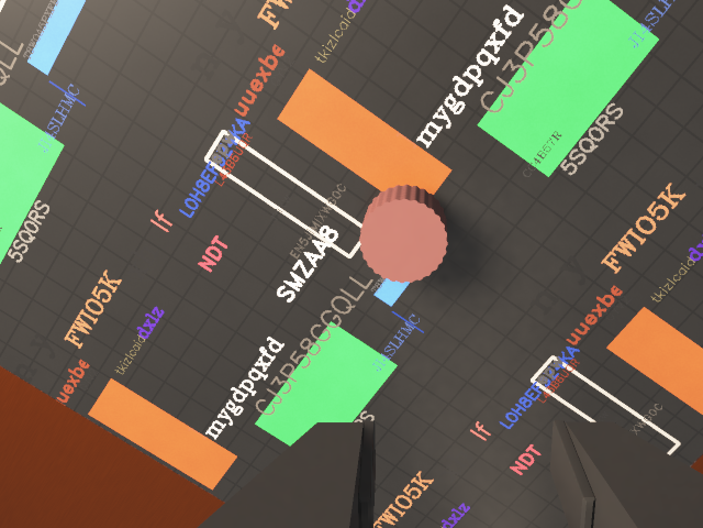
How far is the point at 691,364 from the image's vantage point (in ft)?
1.101

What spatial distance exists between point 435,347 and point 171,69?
0.167m

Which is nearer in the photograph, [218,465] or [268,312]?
[268,312]

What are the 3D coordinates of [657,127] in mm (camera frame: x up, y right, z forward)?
(56, 125, 303)

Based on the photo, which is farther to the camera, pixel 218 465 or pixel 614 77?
pixel 218 465

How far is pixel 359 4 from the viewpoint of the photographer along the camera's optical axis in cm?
29.9

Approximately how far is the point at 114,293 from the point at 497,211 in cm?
17.9

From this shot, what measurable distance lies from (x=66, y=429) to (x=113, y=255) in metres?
1.254

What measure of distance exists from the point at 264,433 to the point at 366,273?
9.9 cm

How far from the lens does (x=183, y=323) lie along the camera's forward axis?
354 millimetres

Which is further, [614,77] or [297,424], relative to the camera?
[297,424]

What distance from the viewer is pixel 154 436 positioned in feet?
1.236

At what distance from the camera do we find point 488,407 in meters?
0.353

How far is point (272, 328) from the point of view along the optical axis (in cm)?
35.0

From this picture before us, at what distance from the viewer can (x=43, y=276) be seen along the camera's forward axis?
1.159 feet

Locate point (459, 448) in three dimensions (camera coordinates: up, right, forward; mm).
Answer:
(-89, 52, 362)

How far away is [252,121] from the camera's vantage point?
1.047 ft
